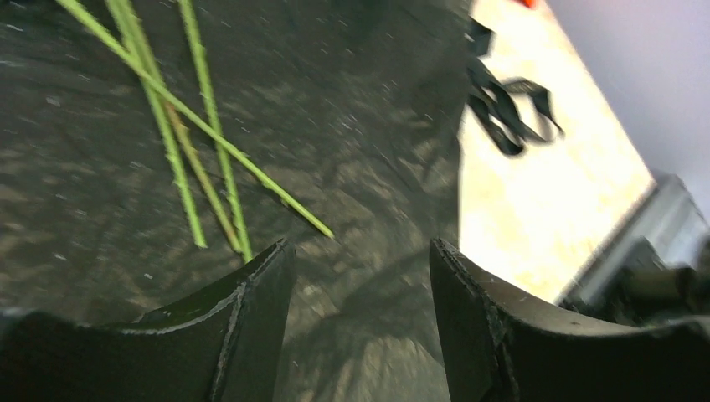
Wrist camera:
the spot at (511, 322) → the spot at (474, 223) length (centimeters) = 30.4
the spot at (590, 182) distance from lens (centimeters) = 48.4
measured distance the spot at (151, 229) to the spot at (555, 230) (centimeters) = 40.8
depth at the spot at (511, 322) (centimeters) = 7.0
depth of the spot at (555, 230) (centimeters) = 42.0
